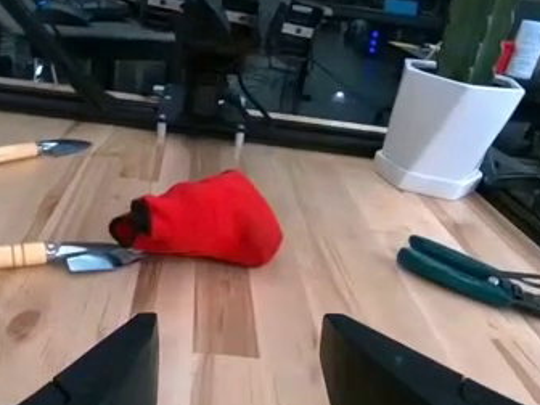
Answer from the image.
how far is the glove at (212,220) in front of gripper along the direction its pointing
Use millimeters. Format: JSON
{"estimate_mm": 290}

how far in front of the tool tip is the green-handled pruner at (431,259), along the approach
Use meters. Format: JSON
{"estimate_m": 0.33}

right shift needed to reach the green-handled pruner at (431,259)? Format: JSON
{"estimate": true}

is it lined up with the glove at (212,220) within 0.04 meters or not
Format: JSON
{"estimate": false}

